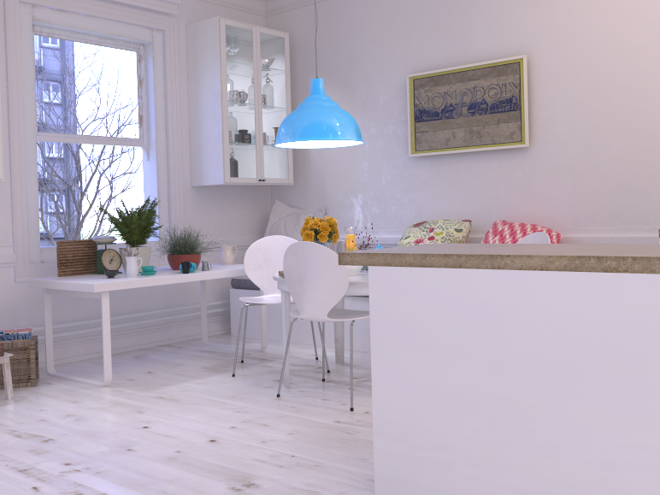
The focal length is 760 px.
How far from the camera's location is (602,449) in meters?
2.13

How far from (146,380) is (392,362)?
8.03ft

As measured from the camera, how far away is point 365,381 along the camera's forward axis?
14.5 ft

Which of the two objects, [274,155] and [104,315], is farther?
[274,155]

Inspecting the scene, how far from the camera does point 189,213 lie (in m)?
6.15

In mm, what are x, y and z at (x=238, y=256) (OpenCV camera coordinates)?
(-793, 74, 6577)

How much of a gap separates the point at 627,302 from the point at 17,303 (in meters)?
4.12

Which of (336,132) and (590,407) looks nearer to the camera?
(590,407)

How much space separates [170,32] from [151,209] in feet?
5.62

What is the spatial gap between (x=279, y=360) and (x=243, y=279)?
1170mm

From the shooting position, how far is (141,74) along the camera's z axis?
592 centimetres

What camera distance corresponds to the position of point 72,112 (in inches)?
215

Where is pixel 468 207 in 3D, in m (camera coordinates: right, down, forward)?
(1.02, -0.30, 5.62)

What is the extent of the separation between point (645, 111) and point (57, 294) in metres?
3.86

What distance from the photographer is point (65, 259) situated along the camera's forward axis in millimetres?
4939

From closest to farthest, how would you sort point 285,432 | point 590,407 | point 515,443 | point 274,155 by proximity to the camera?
point 590,407 → point 515,443 → point 285,432 → point 274,155

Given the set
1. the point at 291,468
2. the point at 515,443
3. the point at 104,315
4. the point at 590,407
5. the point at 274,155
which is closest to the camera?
the point at 590,407

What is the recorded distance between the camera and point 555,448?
2.22 metres

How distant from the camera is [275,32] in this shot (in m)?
6.34

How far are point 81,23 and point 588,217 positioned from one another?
149 inches

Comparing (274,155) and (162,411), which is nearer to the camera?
(162,411)

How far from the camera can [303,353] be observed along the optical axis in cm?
536

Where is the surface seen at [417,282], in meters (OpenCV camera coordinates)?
(0.28, 0.11, 2.49)
